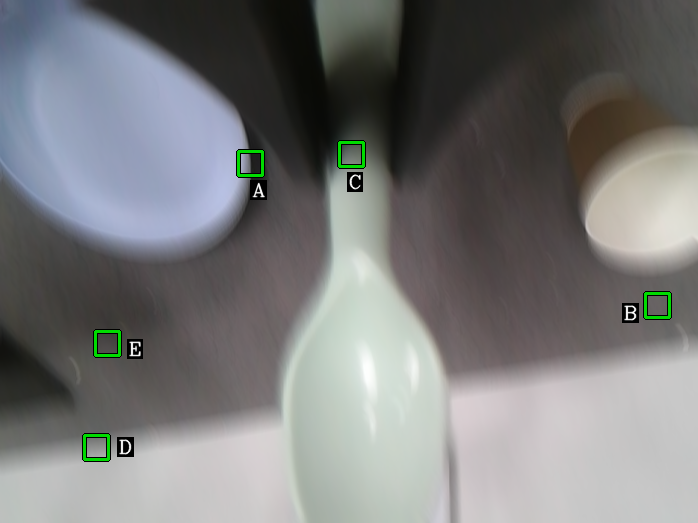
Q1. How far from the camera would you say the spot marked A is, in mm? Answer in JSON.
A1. {"estimate_mm": 480}

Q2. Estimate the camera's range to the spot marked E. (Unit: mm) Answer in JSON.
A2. {"estimate_mm": 657}

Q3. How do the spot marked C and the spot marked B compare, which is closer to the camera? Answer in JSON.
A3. {"estimate": "spot marked C"}

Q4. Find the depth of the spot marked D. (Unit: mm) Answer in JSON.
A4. {"estimate_mm": 807}

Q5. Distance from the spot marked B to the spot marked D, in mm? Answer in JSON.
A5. {"estimate_mm": 778}

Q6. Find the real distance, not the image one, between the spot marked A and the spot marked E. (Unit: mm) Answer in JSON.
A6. {"estimate_mm": 329}

